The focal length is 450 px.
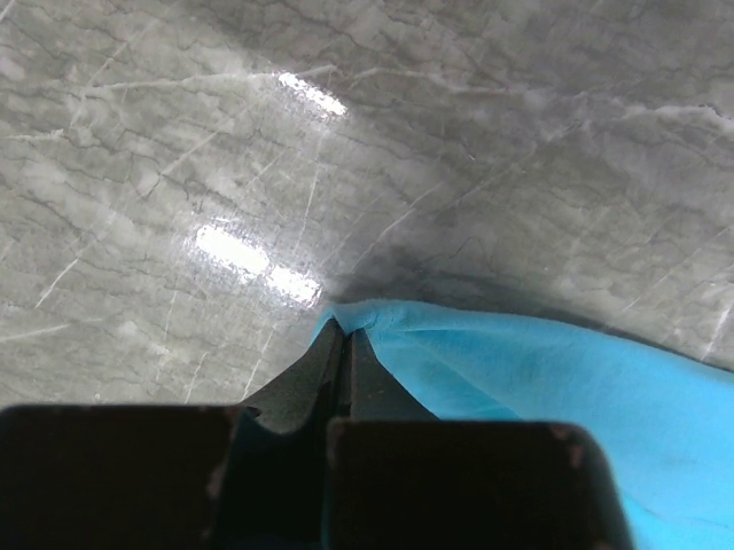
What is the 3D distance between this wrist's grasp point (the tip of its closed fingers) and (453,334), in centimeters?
5.4

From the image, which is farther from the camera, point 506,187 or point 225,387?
point 225,387

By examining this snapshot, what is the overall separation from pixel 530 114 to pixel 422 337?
0.094 m

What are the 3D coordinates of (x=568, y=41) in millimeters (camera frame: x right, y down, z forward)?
(70, -81, 152)

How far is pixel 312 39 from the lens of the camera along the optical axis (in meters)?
0.156

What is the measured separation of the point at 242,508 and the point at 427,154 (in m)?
0.146

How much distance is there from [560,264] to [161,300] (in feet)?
0.537

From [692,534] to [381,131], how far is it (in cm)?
23.3

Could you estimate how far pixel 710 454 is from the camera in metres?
0.192

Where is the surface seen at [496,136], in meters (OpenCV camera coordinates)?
(0.048, -0.051, 0.163)

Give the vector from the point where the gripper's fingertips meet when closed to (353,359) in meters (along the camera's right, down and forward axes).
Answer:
(0.003, 0.002, -0.042)

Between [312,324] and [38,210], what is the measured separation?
0.392 feet

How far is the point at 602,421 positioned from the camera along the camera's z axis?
0.627 feet

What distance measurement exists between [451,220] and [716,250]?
0.339 feet

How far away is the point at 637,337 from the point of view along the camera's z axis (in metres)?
0.183

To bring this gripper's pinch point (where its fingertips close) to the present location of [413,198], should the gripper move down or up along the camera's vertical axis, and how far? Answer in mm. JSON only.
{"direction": "up", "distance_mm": 48}

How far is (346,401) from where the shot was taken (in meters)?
0.082

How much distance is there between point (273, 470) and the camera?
4.9cm

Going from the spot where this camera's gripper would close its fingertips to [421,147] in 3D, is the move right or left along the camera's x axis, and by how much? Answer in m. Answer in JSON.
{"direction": "right", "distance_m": 0.027}

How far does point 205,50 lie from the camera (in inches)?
6.23

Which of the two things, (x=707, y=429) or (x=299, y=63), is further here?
(x=707, y=429)

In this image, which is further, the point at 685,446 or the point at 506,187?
the point at 685,446

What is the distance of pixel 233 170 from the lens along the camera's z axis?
170 mm

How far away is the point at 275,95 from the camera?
162mm

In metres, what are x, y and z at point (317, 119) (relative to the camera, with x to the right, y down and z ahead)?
(-0.018, -0.058, 0.164)
